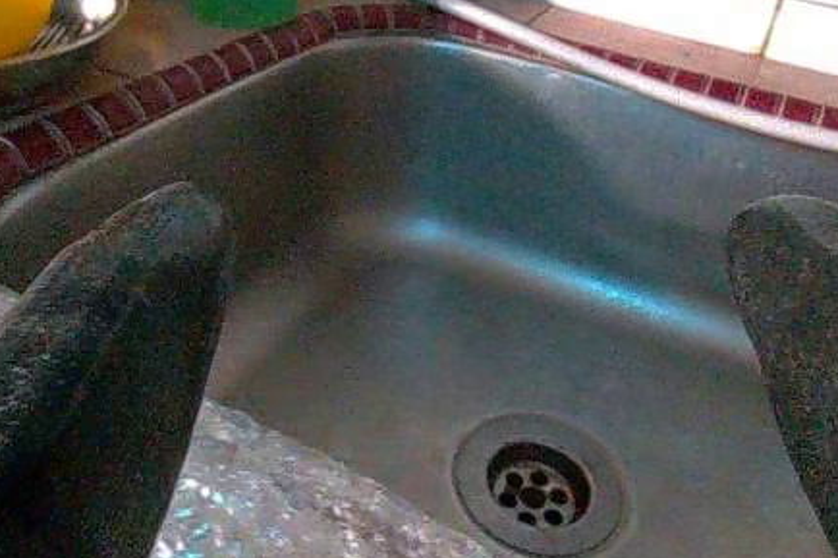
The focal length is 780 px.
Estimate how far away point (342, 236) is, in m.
0.481
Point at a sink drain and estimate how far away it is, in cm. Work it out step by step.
Pixel: (539, 483)
Endpoints: (459, 446), (618, 525)
Span in pixels = sqrt((618 - 459)^2 + (525 - 446)^2) = 178 px
Actual span ≈ 8.2 cm
Distance from the camera = focal length * actual span / span in pixels = 780 * 8.2 / 178 = 35.9 cm
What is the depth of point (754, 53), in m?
0.466
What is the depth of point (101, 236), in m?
0.083
